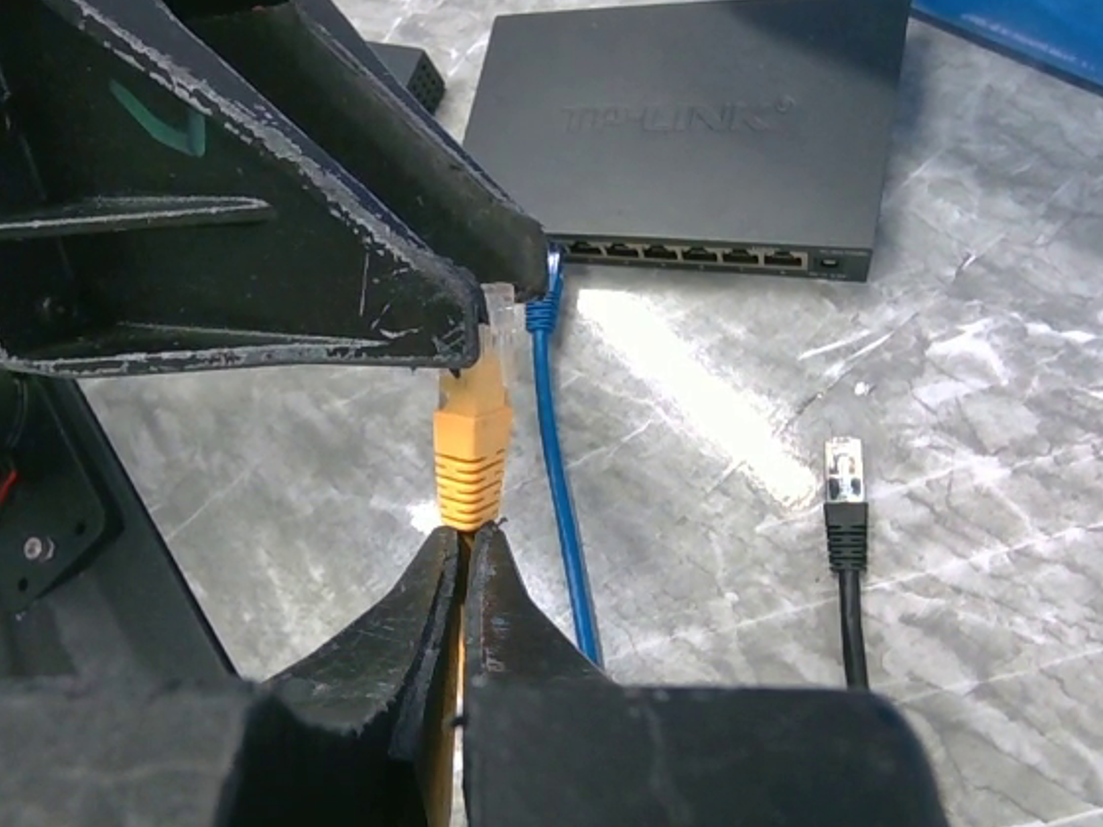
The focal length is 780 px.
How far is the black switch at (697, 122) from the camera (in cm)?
29.2
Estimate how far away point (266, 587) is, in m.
0.327
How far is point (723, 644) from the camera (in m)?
0.260
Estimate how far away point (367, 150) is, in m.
0.132
